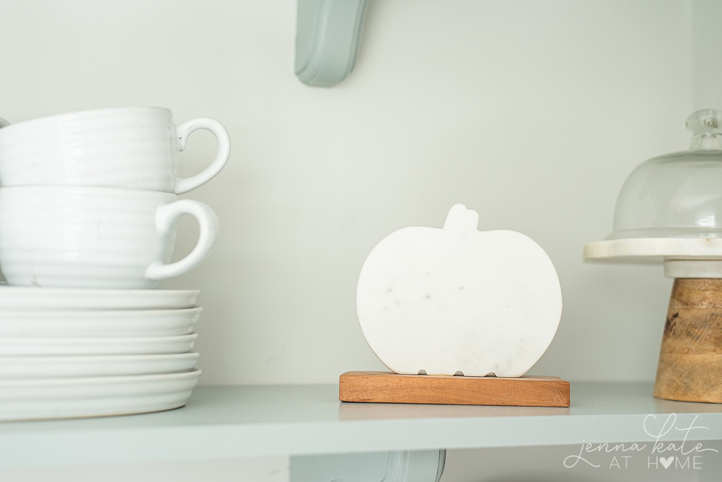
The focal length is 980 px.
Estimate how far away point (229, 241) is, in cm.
84.4
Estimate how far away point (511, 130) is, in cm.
93.9
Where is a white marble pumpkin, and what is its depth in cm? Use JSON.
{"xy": [459, 299], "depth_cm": 71.6}
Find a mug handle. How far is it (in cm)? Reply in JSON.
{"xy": [169, 225], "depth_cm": 66.4}
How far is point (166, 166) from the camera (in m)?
0.674
